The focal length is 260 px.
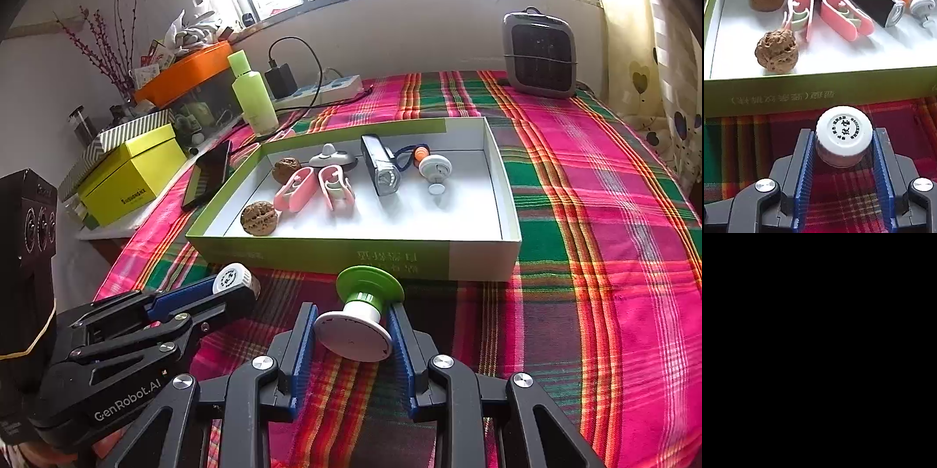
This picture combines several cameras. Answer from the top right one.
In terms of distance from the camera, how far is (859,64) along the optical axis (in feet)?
0.619

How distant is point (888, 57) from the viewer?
19.6 centimetres

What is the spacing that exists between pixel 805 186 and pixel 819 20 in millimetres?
159

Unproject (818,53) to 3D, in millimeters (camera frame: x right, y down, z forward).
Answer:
(-2, -48, 190)

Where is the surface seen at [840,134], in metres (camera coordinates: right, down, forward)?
(0.009, 0.009, 0.117)

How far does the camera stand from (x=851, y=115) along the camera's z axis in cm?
12.2

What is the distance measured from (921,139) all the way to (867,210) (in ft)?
0.199

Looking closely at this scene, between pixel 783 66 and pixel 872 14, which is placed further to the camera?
pixel 872 14

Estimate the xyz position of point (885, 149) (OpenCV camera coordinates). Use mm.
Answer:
(26, 14, 101)

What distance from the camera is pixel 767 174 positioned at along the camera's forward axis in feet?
0.463

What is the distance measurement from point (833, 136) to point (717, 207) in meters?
0.061

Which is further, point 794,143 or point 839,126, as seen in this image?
point 794,143

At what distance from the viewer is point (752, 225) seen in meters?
0.067

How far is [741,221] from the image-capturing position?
68mm

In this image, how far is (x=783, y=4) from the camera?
21.6 cm

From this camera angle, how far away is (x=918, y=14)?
221 millimetres

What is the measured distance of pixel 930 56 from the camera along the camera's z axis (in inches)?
7.98

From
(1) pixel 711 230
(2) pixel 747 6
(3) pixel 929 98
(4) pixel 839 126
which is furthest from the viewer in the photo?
(2) pixel 747 6

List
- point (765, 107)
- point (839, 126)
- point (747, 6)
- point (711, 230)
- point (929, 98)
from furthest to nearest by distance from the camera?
point (747, 6) → point (929, 98) → point (765, 107) → point (839, 126) → point (711, 230)

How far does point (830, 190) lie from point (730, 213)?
0.076 meters

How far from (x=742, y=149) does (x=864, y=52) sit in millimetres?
117

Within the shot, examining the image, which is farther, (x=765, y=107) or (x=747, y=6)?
(x=747, y=6)

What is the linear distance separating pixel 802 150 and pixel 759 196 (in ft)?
0.102
